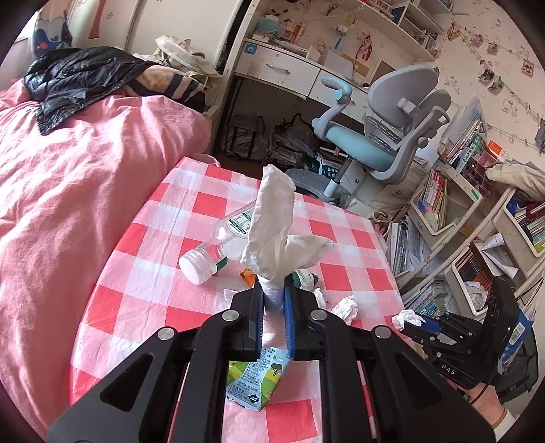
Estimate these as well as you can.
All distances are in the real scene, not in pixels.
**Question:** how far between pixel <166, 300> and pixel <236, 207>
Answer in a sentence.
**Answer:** The distance of pixel <166, 300> from pixel <236, 207> is about 21.1 cm.

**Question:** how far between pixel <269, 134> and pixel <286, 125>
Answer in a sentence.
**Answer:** The distance of pixel <269, 134> from pixel <286, 125> is about 14.6 cm.

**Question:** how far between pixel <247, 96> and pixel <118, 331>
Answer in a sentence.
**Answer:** The distance of pixel <247, 96> from pixel <118, 331> is about 163.7 cm.

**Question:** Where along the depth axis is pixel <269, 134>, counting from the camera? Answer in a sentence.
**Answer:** From the lens, pixel <269, 134> is about 142.5 cm away.

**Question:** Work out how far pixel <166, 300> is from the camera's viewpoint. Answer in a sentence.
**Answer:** In camera coordinates, pixel <166, 300> has a depth of 21.2 cm.

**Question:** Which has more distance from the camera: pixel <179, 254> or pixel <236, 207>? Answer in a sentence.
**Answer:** Ranking pixel <236, 207> and pixel <179, 254> by depth, the farther comes out as pixel <236, 207>.

